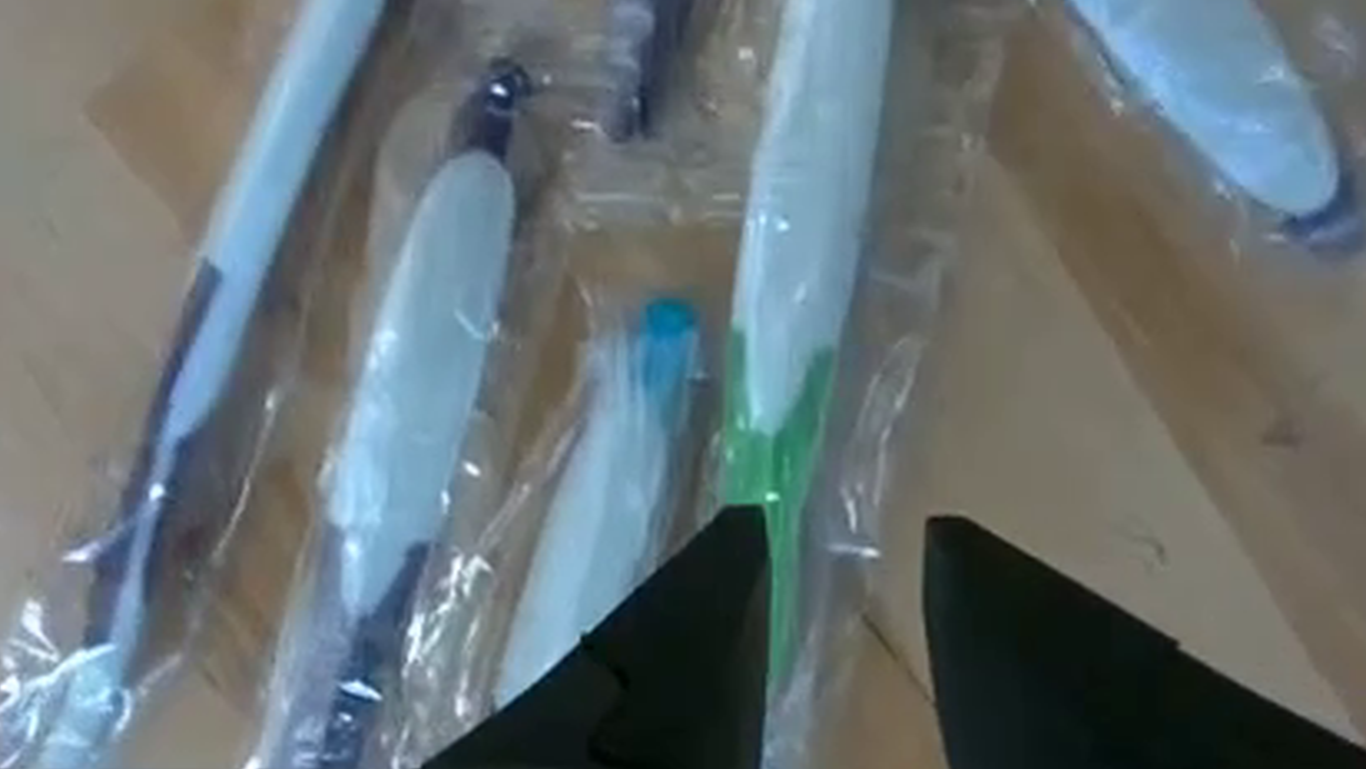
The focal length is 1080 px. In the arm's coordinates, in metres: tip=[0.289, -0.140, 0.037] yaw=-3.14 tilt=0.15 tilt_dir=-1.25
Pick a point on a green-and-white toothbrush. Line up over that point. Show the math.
Green-and-white toothbrush: at (807, 193)
Going straight down, the gripper lands at: (839, 468)
Error right in the image: about -0.004 m
Error up in the image: about 0.035 m
Image right, in the arm's axes = (cos(yaw), sin(yaw)) = (cos(-3.14), sin(-3.14)) = (-1.000, -0.002)
Image up, in the arm's axes = (-sin(yaw), cos(yaw)) = (0.002, -1.000)
Move = error right * image right + error up * image up = -0.004 * (-1.000, -0.002) + 0.035 * (0.002, -1.000) = (0.004, -0.035) m
Goal = tip + move = (0.289, -0.140) + (0.004, -0.035) = (0.293, -0.175) m
Length of the move = sqrt(0.004^2 + (-0.035)^2) = 0.035 m
Lined up to begin with (within 0.02 m)? 0.035 >= 0.02, so no
